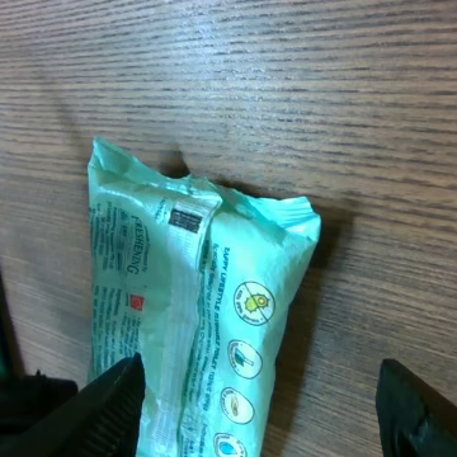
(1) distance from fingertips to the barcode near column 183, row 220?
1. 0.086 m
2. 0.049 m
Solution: 2
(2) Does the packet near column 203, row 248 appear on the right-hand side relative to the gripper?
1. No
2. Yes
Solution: 1
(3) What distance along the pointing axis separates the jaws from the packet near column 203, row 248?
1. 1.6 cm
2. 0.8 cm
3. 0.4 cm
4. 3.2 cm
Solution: 4
